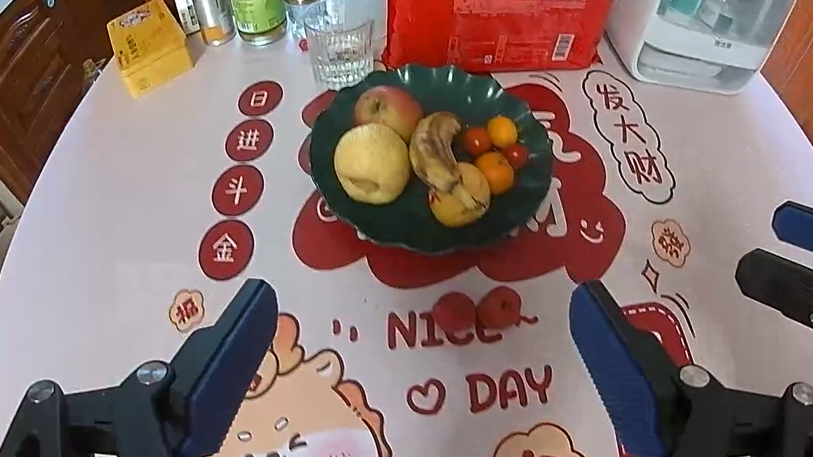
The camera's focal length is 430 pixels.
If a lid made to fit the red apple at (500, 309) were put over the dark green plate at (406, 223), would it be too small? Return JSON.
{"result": "yes"}
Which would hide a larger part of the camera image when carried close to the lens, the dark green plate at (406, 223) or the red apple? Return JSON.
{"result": "the dark green plate"}
